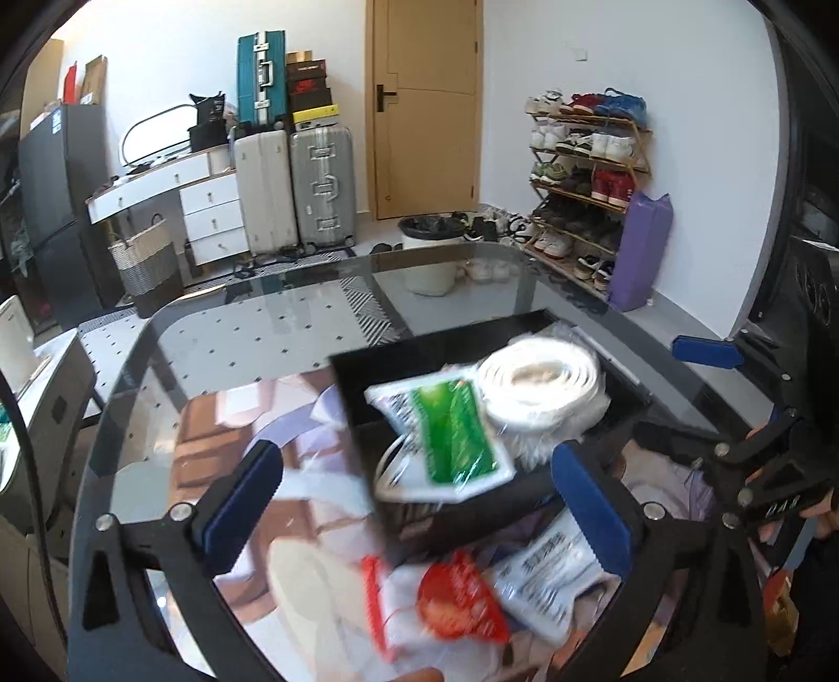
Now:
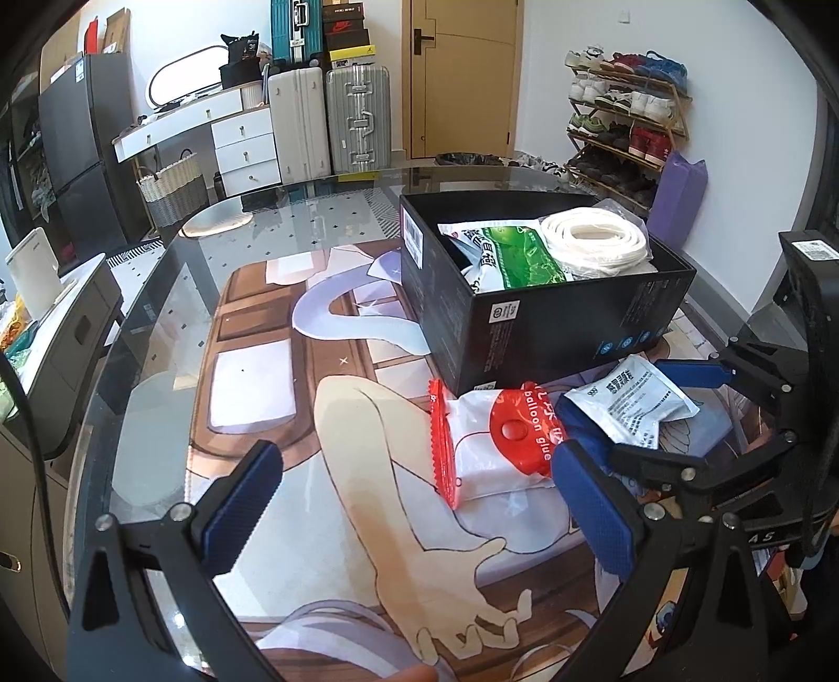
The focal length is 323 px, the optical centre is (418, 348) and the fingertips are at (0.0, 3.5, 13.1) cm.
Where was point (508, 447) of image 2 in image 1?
[432, 621]
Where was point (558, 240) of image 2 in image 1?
[496, 392]
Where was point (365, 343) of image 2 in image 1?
[309, 504]
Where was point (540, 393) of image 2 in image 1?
[467, 566]
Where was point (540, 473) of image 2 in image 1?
[466, 636]
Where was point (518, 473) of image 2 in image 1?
[444, 639]
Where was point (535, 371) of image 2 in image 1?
[469, 535]
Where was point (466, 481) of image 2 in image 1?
[397, 646]
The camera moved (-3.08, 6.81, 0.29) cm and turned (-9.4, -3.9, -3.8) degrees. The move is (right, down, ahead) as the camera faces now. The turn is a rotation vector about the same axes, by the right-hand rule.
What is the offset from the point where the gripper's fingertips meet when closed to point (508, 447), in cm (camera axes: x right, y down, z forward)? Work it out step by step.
In image 1: (432, 621)
Lens distortion: too large to triangulate
Depth: about 12.9 cm
Right of the camera: about 3.8 cm
Down from the camera: about 4.2 cm
From the fingertips = (right, down, depth) - fingertips = (3.8, 4.2, 12.9) - (0.0, 3.5, 13.1) = (3.8, 0.7, -0.2) cm
Between the fingers? maybe
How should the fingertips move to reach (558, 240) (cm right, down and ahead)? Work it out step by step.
In image 1: (496, 392)
Lens distortion: too large to triangulate
Depth: about 18.4 cm
Right of the camera: about 9.0 cm
Down from the camera: about -6.9 cm
From the fingertips = (right, down, depth) - fingertips = (9.0, -6.9, 18.4) - (0.0, 3.5, 13.1) = (9.0, -10.4, 5.3) cm
Between the fingers? no
